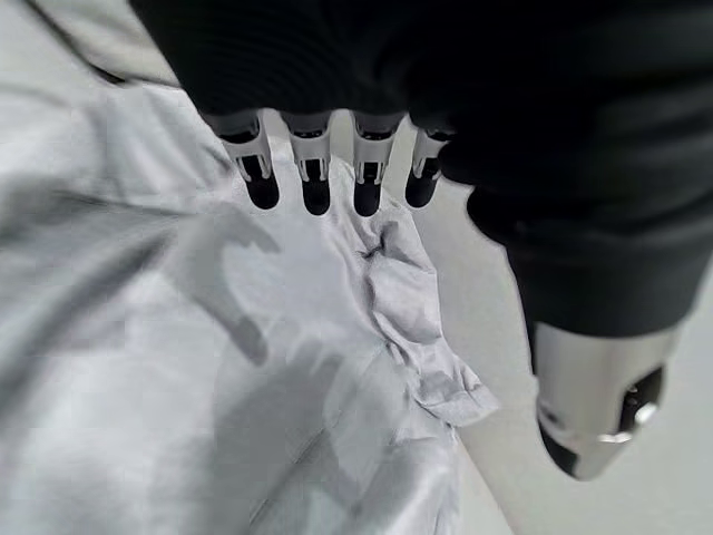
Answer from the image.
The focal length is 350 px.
- How far away from the viewer does pixel x=617, y=290 sit? (in cm) Round it. Answer in JSON.
- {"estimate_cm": 7}
- How far from the camera would you say pixel x=557, y=421 is? (in cm) Round it. Answer in JSON.
- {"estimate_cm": 9}
- Using depth, how far is pixel x=557, y=421 from pixel x=537, y=488? (in cm) Round it. Answer in JSON.
- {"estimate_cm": 58}
- I need to know: is pixel x=216, y=36 over 20 cm from the camera? Answer in JSON.
- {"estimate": false}
- Give me the range from the camera to pixel x=505, y=421. (in cm) Round it. Answer in JSON.
- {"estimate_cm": 54}
- Checking: how far is pixel x=693, y=352 from my camera right now? (in cm) Round it. Answer in JSON.
- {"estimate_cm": 43}
- How long would a straight line from pixel x=216, y=36 to pixel x=236, y=94 be? (in cm) Round it. Answer in JSON.
- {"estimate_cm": 2}
